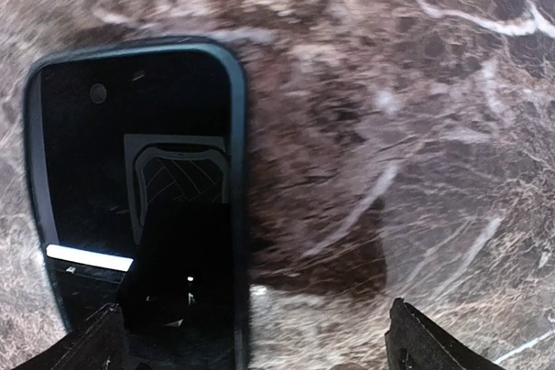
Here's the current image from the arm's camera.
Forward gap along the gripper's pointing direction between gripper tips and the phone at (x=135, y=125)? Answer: 0.03 m
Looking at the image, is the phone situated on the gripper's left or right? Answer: Left
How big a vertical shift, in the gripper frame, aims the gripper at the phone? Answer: Up: 0.06 m
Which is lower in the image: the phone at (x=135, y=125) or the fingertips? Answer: The fingertips
